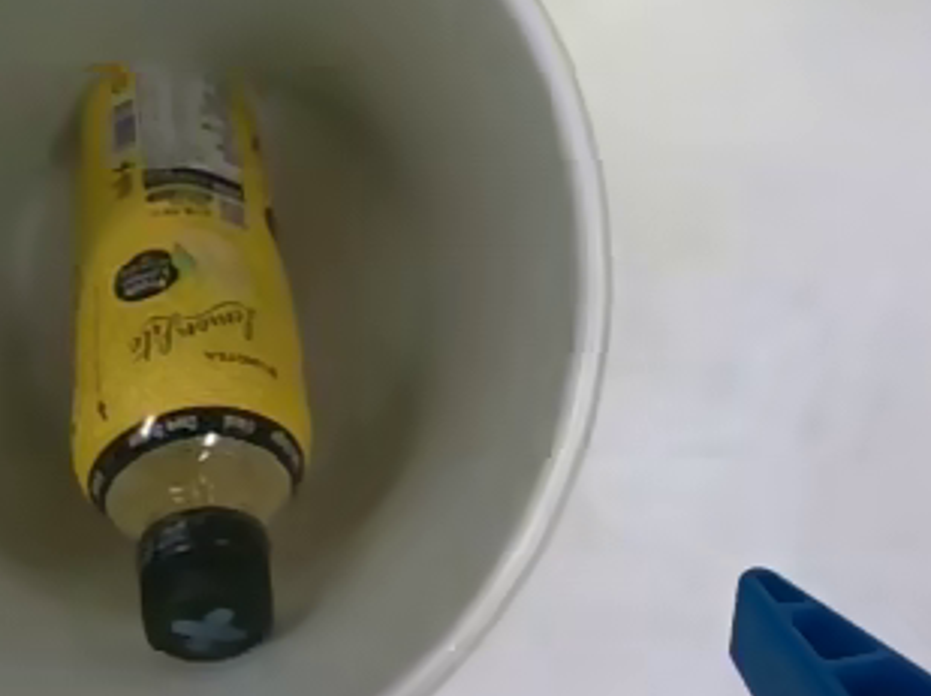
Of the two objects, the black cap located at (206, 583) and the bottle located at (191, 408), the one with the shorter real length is the black cap.
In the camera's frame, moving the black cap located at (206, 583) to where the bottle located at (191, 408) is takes 5 mm left, 38 mm up and 18 mm forward.
